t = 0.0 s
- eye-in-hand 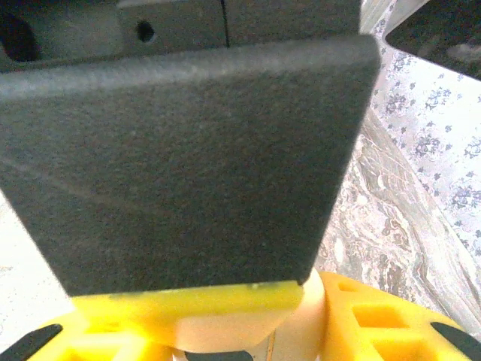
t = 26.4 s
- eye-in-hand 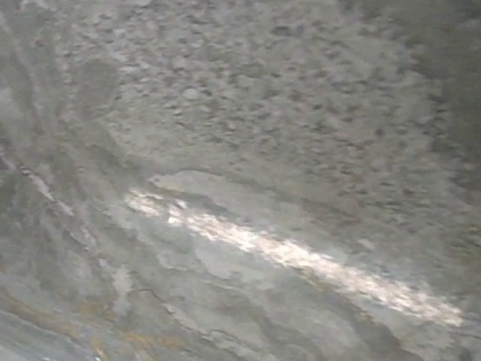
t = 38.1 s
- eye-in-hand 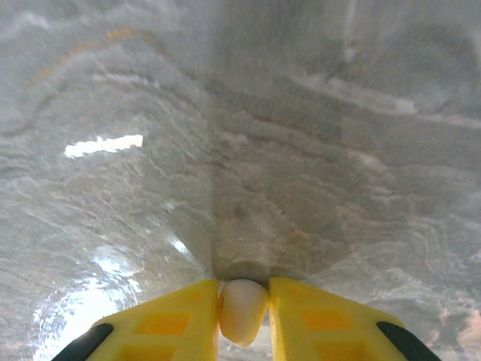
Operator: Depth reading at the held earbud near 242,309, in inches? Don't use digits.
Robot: three inches
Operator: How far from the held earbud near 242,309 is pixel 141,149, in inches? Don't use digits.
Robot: two inches
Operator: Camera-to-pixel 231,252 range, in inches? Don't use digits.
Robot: three inches
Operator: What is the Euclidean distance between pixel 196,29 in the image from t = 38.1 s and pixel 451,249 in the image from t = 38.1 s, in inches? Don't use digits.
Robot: three inches
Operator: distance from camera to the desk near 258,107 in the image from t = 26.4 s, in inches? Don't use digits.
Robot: four inches
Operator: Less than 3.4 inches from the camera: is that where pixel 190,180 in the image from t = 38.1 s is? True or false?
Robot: true
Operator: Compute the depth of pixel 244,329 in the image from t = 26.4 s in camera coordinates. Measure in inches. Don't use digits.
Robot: five inches
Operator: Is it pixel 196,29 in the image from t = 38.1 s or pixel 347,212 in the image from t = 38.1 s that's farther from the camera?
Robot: pixel 347,212 in the image from t = 38.1 s
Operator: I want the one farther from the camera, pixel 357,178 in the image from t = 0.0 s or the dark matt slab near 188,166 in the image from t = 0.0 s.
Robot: pixel 357,178 in the image from t = 0.0 s
